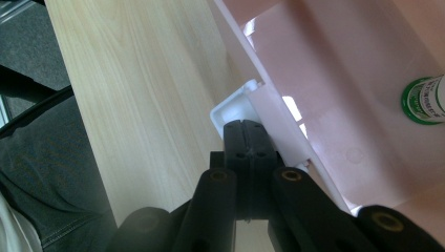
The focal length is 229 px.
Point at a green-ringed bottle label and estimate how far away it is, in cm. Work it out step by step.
Position in the image: (427, 99)
Edge pixels: (423, 78), (423, 124)
Span in pixels = 124 - 78 = 46 px
Actual span: about 3.7 cm
Distance = focal length * actual span / span in pixels = 229 * 3.7 / 46 = 18.4 cm
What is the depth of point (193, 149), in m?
0.220
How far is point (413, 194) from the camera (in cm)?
18.5
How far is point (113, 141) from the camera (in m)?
0.234
